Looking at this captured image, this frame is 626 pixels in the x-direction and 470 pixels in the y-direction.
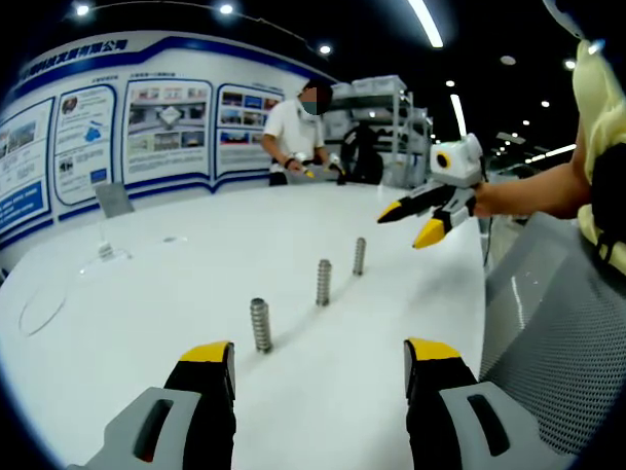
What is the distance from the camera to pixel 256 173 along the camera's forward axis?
8.331 ft

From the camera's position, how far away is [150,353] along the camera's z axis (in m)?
0.150

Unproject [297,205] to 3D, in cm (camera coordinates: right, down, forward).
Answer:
(-5.8, -11.3, 81.8)

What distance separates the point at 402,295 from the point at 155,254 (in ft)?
1.510

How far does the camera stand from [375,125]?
109.63 inches

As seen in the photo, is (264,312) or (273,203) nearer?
(264,312)

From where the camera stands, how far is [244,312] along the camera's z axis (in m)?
0.236

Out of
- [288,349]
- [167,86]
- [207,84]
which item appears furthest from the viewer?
[207,84]

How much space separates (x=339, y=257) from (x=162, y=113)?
2.195 meters

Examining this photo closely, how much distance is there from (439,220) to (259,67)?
9.318 ft

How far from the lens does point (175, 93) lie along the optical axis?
147.3cm

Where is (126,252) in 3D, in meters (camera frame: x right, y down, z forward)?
(-0.424, 0.036, 0.360)

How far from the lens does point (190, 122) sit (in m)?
1.730

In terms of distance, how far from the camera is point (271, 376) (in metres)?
0.155

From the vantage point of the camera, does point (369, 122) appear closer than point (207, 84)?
No

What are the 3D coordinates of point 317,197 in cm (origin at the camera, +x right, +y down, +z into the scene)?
(1.9, -16.9, 98.7)

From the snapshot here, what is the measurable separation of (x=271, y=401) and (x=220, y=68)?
2699 mm

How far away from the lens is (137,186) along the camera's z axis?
1.510 m

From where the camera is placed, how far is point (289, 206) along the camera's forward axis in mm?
798

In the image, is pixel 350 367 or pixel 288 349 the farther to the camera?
pixel 288 349

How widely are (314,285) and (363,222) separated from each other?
36.4cm

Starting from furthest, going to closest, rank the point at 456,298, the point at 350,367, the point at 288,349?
the point at 456,298 → the point at 288,349 → the point at 350,367

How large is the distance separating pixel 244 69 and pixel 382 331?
2802mm
